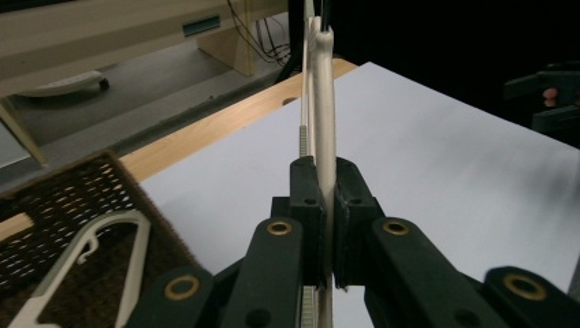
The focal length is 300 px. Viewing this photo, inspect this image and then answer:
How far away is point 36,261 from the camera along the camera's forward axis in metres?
0.321

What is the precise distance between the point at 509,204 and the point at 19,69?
1534 millimetres

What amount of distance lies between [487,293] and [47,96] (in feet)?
7.068

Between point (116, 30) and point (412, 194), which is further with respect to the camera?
point (116, 30)

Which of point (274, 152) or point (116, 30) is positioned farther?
point (116, 30)

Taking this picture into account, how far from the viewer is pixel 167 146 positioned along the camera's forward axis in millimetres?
526

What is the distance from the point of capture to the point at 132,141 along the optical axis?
1415mm

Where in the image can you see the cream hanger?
[324, 103]

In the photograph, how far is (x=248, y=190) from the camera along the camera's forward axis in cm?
43.8

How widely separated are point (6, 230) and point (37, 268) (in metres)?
0.109

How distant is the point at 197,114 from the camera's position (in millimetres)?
1582

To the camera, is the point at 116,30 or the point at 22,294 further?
the point at 116,30

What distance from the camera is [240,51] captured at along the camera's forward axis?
181.4cm

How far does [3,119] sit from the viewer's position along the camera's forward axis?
1106 mm

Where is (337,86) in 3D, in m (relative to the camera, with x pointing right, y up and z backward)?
(0.103, 0.171, -0.653)

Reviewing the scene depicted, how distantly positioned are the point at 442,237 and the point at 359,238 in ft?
1.213

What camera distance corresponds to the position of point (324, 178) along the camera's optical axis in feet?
0.291

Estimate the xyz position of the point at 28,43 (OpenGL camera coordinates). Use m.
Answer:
(-0.952, 0.440, -1.071)
